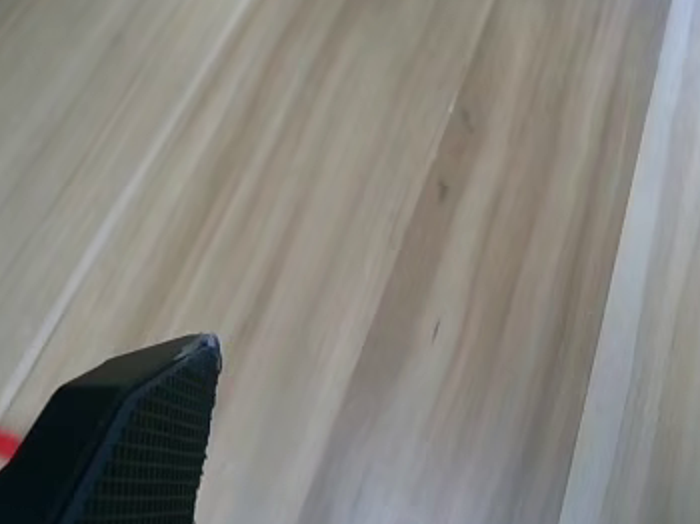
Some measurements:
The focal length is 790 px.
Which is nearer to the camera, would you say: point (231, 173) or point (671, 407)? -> Point (671, 407)
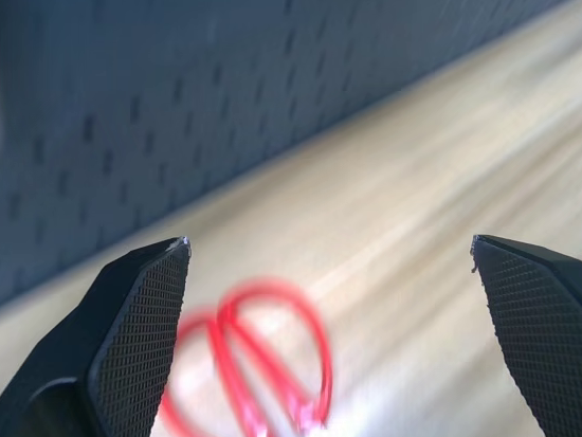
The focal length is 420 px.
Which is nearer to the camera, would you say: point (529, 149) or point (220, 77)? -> Point (220, 77)
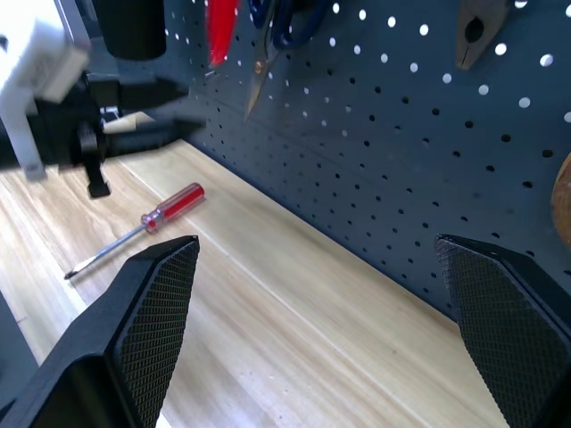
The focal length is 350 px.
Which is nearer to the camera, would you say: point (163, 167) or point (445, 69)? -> Point (445, 69)
